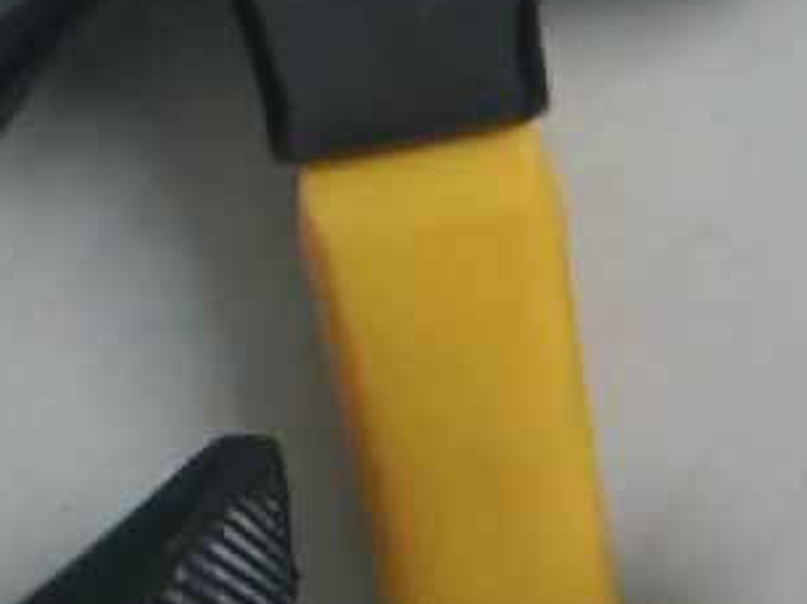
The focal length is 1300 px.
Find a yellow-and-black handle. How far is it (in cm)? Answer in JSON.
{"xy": [433, 243], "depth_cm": 11.9}
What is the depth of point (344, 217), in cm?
11.8
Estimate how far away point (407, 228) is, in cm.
11.9
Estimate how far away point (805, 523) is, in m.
0.146
